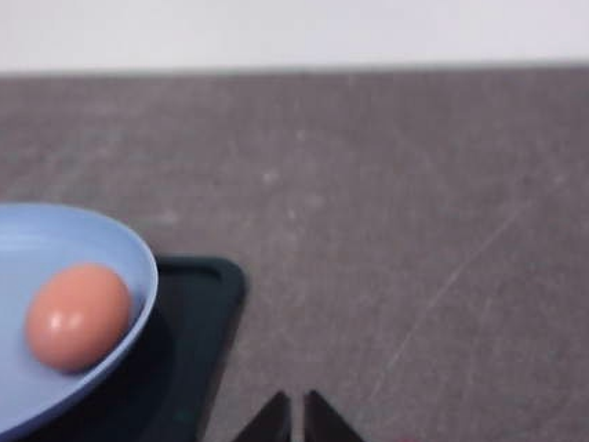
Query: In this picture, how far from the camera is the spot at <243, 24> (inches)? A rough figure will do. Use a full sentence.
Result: The spot at <243, 24> has a depth from the camera of 28 in.
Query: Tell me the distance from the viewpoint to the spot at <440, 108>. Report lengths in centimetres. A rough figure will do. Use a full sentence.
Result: The depth of the spot at <440, 108> is 59 cm.
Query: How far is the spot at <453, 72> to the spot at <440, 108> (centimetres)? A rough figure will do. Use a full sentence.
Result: The segment joining the spot at <453, 72> and the spot at <440, 108> has a length of 11 cm.
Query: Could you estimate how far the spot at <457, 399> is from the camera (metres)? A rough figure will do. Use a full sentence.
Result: The spot at <457, 399> appears at a camera distance of 0.27 m.
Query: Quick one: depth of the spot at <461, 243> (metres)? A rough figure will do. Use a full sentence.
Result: The spot at <461, 243> is at a depth of 0.38 m.
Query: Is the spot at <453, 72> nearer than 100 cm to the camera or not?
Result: Yes.
